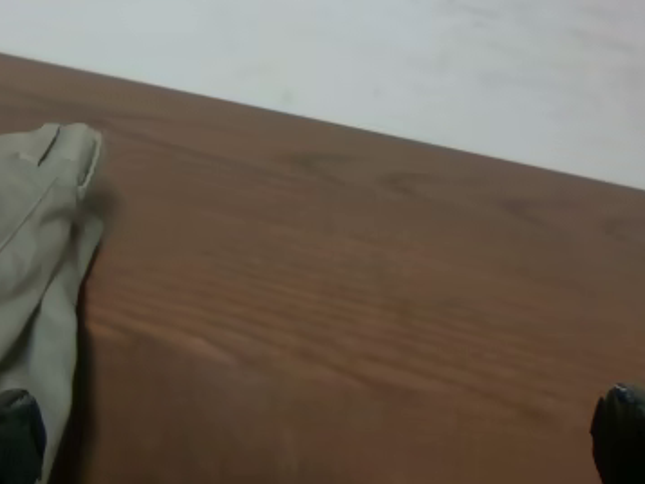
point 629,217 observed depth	565 mm
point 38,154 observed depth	329 mm
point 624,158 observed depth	609 mm
